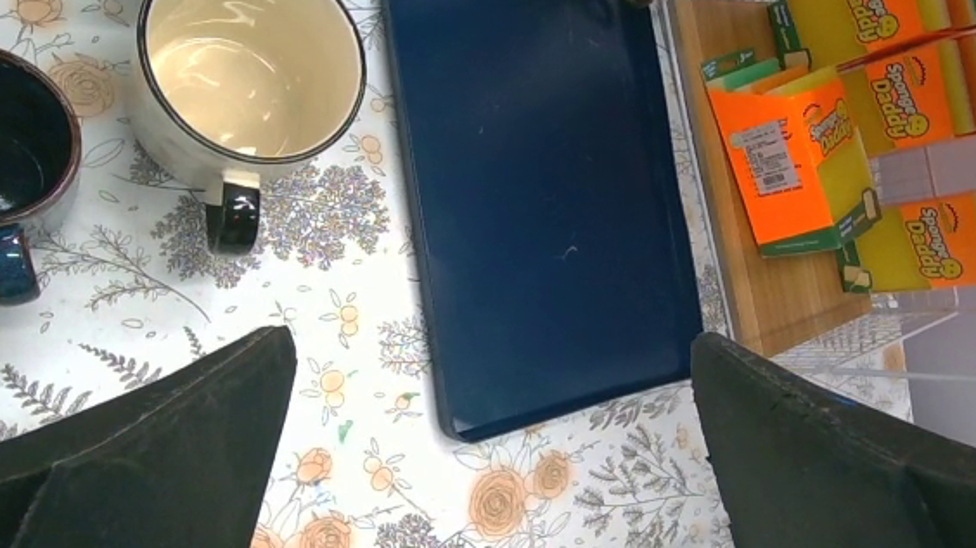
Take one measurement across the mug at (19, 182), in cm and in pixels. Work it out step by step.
Real size ≈ 8.4 cm
Endpoints: (19, 59), (19, 303)
Apparent size = 303 − 59 = 244 px
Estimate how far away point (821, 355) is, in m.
0.592
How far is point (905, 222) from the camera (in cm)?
54.2
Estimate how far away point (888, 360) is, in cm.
65.4
